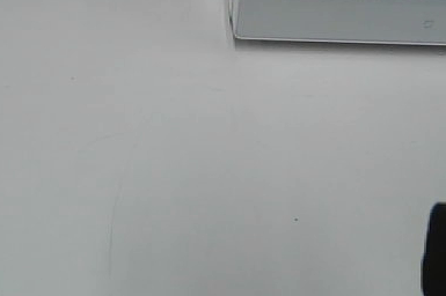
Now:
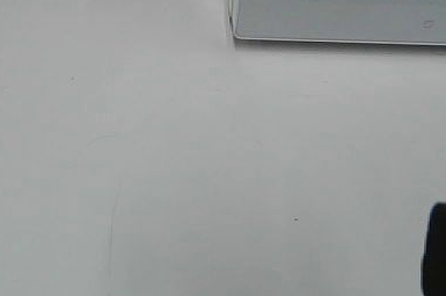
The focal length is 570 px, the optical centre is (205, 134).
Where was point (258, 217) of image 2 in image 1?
[258, 218]
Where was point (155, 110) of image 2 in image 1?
[155, 110]
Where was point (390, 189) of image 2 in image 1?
[391, 189]
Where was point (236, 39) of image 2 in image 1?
[237, 39]
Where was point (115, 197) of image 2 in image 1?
[115, 197]
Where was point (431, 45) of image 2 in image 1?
[431, 45]
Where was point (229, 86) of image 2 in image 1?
[229, 86]
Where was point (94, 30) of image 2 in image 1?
[94, 30]
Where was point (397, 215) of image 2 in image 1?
[397, 215]
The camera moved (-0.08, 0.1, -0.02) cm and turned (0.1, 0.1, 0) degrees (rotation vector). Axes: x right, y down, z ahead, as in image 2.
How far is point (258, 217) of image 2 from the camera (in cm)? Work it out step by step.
Match in image 1: (258, 218)
Lens distortion: small
With the camera's turn undone = (258, 218) rotated by (-0.1, -0.1, 0) degrees = (257, 219)
Disparity in y = 219 - 217 = 2 px, too small to triangulate
Depth by eye ~ 42.1 cm
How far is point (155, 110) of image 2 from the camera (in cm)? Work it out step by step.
Match in image 1: (155, 110)
Lens distortion: small
With the camera's turn undone = (155, 110) rotated by (-0.1, -0.1, 0) degrees = (154, 111)
Disparity in x = 154 - 155 = -1 px, too small to triangulate
Depth by eye ~ 48.6 cm
